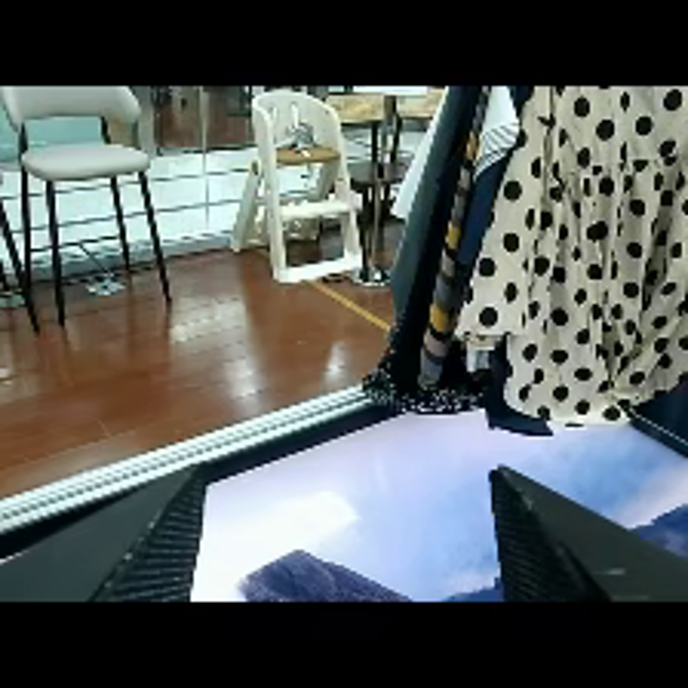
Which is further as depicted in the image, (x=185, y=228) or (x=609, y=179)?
(x=185, y=228)

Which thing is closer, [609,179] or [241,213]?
[609,179]

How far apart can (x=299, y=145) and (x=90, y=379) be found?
1557mm

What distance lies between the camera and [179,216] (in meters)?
3.689

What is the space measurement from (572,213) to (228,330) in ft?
6.543

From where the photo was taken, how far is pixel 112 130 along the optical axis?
307.0 cm

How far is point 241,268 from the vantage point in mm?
3475

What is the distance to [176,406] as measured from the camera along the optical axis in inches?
95.22

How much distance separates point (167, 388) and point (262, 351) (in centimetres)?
41.2

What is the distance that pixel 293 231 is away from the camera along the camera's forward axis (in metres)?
3.722

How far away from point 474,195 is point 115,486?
2.169 ft

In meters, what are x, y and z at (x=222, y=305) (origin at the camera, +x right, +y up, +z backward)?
(-0.437, 0.228, -3.121)

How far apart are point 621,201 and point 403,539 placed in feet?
1.926

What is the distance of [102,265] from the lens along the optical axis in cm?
336.9

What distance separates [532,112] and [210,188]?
2970 mm

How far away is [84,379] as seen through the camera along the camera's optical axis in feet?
8.401

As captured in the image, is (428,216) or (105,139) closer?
(428,216)

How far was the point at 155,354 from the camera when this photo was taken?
272.9 cm

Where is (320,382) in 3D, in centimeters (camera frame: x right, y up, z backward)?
(-1.8, -8.0, -258.0)

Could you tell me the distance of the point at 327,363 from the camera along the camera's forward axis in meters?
2.697

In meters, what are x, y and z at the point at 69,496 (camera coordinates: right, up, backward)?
(-0.363, -0.193, -1.042)
